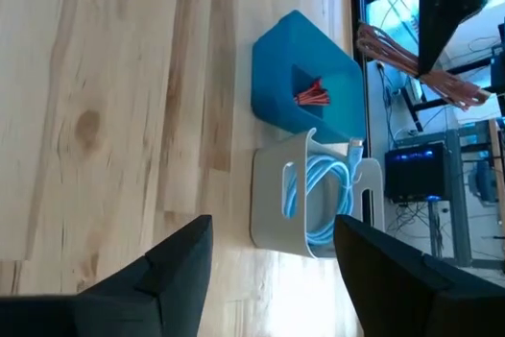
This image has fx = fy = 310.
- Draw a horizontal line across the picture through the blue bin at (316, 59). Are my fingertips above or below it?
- below
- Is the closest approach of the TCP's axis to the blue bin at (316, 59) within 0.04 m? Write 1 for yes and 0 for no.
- 0
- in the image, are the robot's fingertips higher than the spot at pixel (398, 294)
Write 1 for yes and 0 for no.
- 1
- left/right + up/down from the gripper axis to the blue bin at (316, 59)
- 0.086 m right, 0.053 m up
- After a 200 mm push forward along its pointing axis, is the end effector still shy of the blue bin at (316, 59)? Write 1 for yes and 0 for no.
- 1
